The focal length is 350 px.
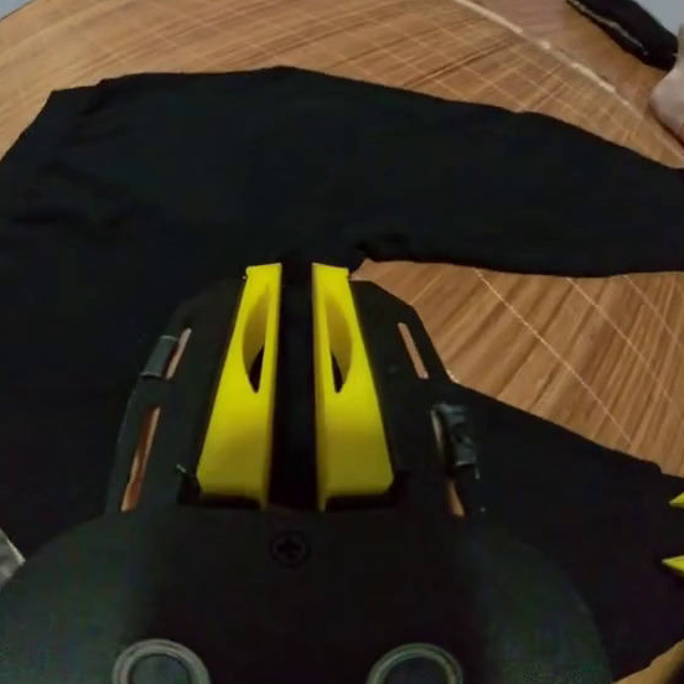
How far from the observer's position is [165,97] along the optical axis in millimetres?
307

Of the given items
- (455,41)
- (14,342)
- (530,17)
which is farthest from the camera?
(530,17)

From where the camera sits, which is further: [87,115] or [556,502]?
[87,115]

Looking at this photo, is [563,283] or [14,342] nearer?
[14,342]

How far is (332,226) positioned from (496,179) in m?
0.189

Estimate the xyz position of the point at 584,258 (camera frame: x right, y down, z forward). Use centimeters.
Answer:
(24.8, -7.2, 30.6)

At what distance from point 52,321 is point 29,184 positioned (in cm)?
17.9

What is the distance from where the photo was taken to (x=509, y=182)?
321 millimetres

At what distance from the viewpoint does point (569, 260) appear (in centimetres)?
30.2

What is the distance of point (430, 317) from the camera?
27.4 cm

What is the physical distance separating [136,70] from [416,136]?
1.349 ft

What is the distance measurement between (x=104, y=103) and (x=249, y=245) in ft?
1.013

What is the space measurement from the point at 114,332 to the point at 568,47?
0.926 metres

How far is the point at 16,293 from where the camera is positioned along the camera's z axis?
22.0 cm

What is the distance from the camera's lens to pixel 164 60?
0.350 metres

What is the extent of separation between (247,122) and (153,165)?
10.9cm

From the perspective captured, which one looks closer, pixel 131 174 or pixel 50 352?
pixel 50 352

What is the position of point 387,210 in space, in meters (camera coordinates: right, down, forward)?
(0.041, -0.111, 0.287)

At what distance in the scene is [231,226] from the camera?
0.862ft

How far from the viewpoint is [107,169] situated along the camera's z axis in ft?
0.873

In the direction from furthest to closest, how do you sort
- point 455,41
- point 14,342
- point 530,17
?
point 530,17 > point 455,41 > point 14,342

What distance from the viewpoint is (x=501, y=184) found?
318 millimetres

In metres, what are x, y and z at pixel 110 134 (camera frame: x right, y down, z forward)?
(-0.253, -0.222, 0.283)
